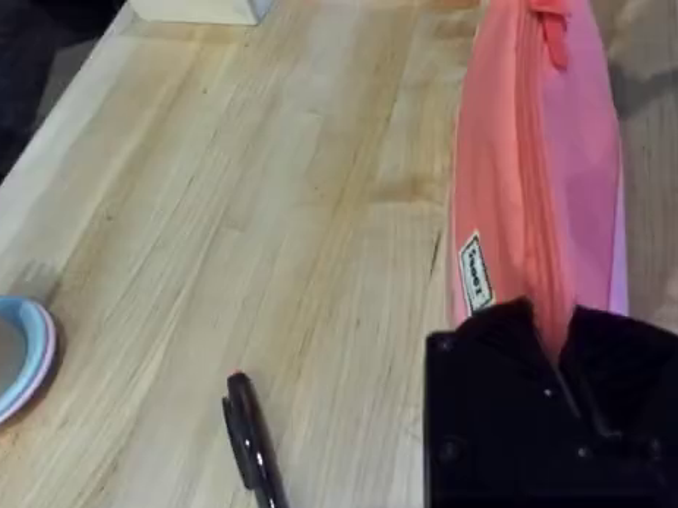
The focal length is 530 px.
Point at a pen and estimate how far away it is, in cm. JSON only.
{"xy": [252, 448], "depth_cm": 24.8}
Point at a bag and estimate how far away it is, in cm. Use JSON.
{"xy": [539, 191], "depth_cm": 20.2}
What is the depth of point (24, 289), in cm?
32.4
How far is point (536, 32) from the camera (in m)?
0.231
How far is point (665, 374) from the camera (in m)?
0.132
